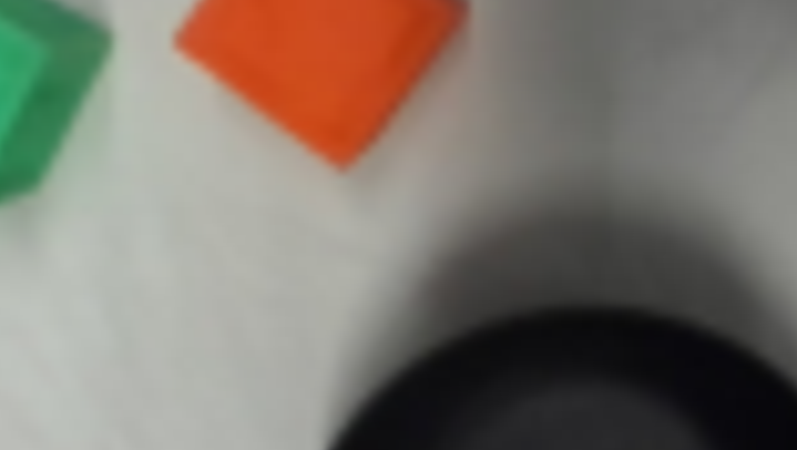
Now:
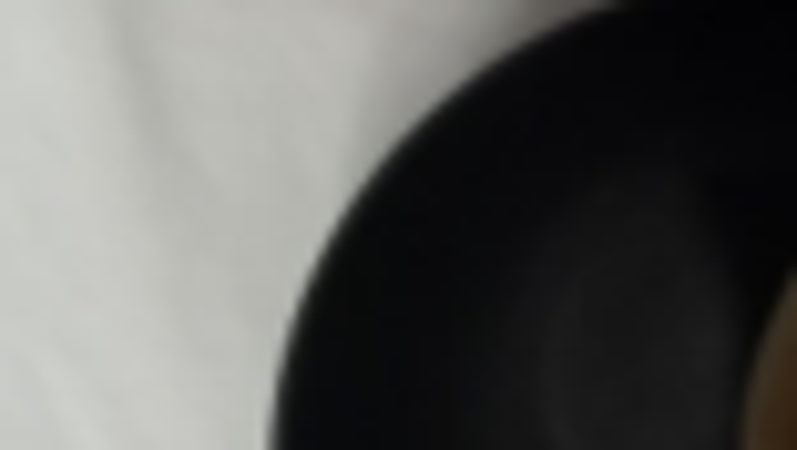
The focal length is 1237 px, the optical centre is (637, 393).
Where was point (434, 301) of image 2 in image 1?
[395, 446]
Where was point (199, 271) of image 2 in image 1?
[233, 399]
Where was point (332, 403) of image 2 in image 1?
out of view
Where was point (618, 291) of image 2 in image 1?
[500, 445]
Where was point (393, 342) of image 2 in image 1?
out of view
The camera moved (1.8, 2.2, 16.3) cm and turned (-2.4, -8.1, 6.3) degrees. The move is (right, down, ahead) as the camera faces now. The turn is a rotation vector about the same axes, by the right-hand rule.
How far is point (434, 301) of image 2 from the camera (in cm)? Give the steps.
Same point in image 1: (395, 446)
Lens distortion: small
With the camera's turn undone = (395, 446) rotated by (2.4, 8.1, -6.3) degrees = (577, 410)
Shift in x = 577 - 434 = 143 px
Pixels from centre = 577 - 637 = -60 px
Depth = (focal length · move right - pixels from centre · move ahead) / shift = (1237 · 1.8 - (-60) · 16.3) / 143 = (2226.6 - (-978)) / 143 = 3204.6 / 143 = 22.4 cm
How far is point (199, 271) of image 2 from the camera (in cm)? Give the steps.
Same point in image 1: (233, 399)
Lens distortion: small
With the camera's turn undone = (233, 399) rotated by (2.4, 8.1, -6.3) degrees = (419, 381)
Shift in x = 419 - 199 = 220 px
Pixels from centre = 419 - 637 = -218 px
Depth = (focal length · move right - pixels from centre · move ahead) / shift = (1237 · 1.8 - (-218) · 16.3) / 220 = (2226.6 - (-3553.4)) / 220 = 5780 / 220 = 26.3 cm
